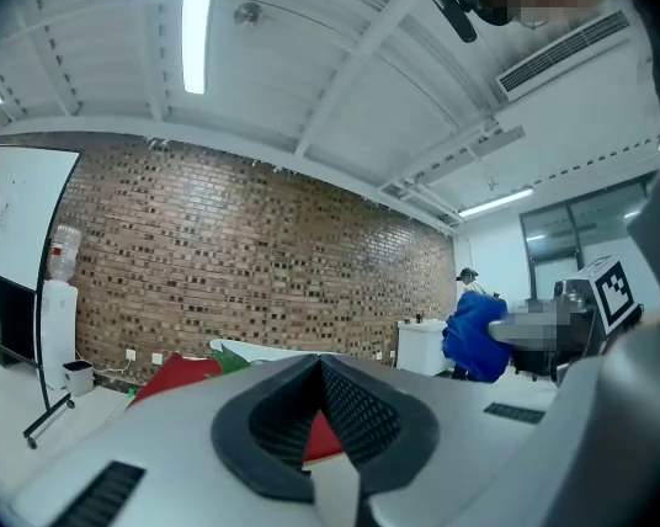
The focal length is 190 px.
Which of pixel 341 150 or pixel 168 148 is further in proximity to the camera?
pixel 341 150

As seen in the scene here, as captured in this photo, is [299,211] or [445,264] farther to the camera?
[445,264]

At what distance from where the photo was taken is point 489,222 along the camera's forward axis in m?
3.26

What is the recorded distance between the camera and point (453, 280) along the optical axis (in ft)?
12.32

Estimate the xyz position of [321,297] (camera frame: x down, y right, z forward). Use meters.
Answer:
(0.393, -0.091, 2.139)

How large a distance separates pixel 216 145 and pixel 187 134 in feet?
1.32

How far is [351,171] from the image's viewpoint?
9.400 feet

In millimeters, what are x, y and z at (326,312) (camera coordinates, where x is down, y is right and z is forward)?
(569, -34, 2144)

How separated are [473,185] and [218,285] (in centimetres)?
413.4

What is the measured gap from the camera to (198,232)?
1594 mm

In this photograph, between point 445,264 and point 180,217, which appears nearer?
point 180,217

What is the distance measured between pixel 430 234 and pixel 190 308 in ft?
13.17

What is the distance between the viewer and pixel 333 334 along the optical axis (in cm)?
214.1

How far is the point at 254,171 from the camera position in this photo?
6.438 feet

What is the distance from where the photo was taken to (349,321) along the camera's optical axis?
2275 mm

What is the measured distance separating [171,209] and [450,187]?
4.09 meters

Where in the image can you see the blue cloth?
(478, 335)

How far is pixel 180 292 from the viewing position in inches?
56.78

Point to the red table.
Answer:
(180,377)
